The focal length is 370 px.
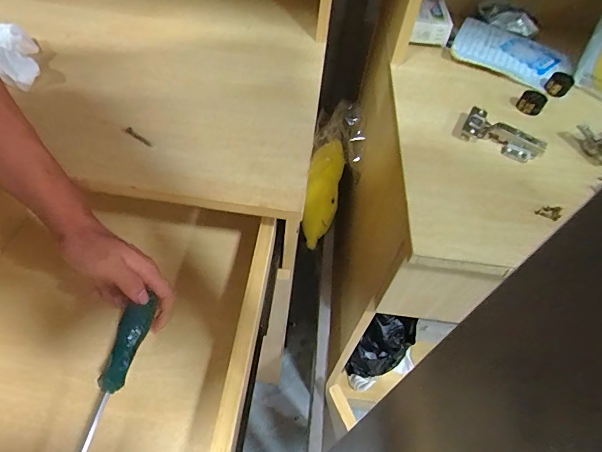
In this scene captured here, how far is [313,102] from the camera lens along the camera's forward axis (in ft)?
1.654

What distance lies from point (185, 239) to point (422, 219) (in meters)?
0.314

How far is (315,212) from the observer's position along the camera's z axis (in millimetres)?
731

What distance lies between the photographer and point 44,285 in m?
0.451

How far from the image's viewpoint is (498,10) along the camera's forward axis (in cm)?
65.7

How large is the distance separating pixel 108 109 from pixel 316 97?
0.264 meters

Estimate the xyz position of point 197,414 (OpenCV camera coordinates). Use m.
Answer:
(-0.106, 0.193, 0.385)

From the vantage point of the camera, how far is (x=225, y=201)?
1.256 feet

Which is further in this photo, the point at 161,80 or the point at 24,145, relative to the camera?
the point at 161,80

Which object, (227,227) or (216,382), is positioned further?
(227,227)

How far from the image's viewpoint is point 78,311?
1.456 feet

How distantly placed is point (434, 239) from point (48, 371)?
42.5 centimetres

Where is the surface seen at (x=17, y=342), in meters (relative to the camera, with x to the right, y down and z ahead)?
(-0.313, 0.128, 0.413)

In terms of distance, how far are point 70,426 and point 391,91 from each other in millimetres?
559

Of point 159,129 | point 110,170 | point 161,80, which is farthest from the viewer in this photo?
point 161,80

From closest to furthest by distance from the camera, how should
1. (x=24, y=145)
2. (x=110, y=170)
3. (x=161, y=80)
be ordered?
(x=24, y=145), (x=110, y=170), (x=161, y=80)

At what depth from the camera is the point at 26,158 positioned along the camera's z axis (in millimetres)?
332

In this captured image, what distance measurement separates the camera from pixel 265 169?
16.10 inches

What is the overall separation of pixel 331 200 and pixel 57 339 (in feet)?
1.604

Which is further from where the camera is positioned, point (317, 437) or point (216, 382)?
point (317, 437)

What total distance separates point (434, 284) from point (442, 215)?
0.093 m

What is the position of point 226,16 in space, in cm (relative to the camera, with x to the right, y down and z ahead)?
(-13.1, -36.8, 65.7)

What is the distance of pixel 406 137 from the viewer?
1.514 ft
